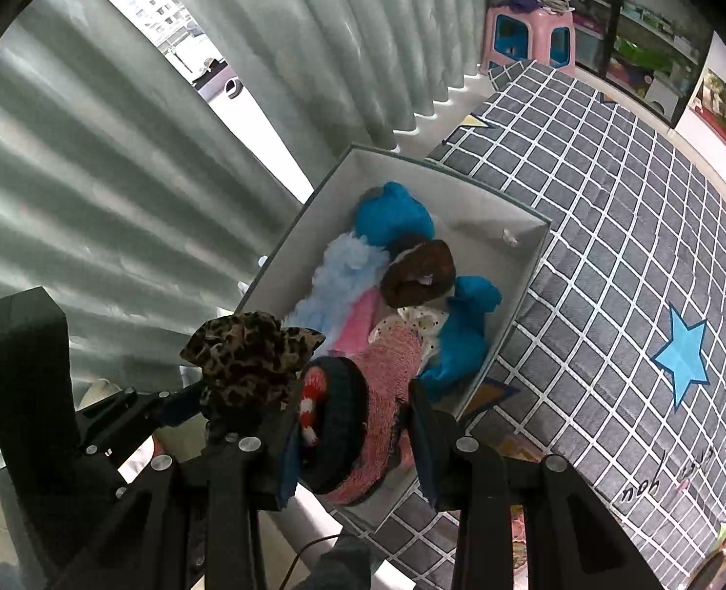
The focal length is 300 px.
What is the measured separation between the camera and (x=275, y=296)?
0.282 metres

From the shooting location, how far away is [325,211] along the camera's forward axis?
11.30 inches

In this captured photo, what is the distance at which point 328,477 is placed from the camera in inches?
3.32

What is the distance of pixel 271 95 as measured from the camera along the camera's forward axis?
23.39 inches

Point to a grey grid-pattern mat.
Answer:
[624,211]

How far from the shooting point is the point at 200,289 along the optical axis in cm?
81.2

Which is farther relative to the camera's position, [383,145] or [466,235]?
[383,145]

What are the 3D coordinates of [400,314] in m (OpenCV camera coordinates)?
(0.035, 0.018, 0.278)

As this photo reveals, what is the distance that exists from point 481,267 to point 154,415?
308 millimetres

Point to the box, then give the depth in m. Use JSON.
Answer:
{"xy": [452, 180], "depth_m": 0.241}

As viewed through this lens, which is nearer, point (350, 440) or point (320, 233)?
point (350, 440)

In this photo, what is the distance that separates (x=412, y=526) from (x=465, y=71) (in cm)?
149.8

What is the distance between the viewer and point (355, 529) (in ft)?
0.807

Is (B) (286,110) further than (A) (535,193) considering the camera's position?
Yes

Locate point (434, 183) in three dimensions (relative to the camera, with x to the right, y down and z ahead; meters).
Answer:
(0.067, -0.104, 0.262)

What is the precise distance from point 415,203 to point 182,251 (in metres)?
0.665

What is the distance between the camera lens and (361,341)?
29.1 centimetres

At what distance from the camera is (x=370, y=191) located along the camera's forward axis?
32.7 centimetres

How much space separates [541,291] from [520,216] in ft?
0.320
